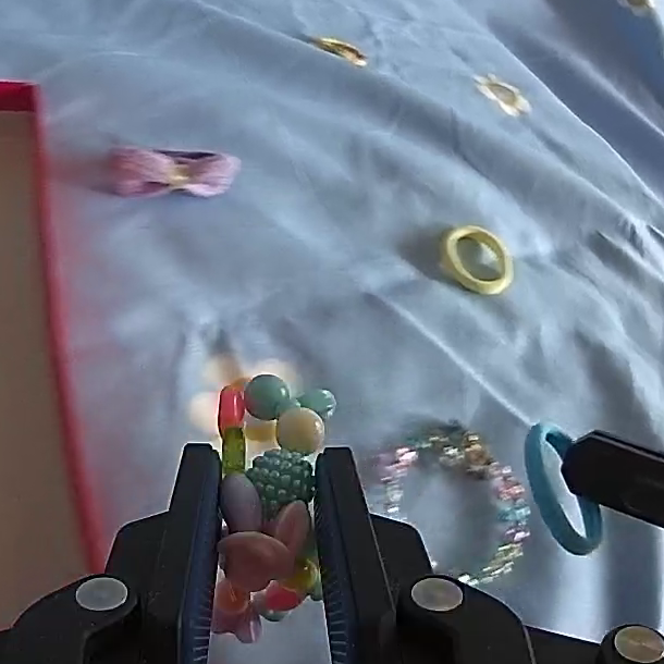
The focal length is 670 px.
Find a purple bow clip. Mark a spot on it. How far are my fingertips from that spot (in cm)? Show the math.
Where the fingertips would meet: pixel (263, 471), depth ~ 13.1 cm
Purple bow clip: pixel (142, 172), depth ~ 25.6 cm
Forward = object depth - fingertip depth = 25.6 - 13.1 = 12.5 cm
Right of the fingertips ~ -4.8 cm
Down from the fingertips ~ -8.3 cm
Total distance = sqrt(forward**2 + right**2 + down**2) = sqrt(12.5**2 + (-4.8)**2 + (-8.3)**2) = 15.8 cm
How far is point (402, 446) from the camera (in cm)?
23.7
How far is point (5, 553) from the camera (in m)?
0.172
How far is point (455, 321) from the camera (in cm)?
28.6
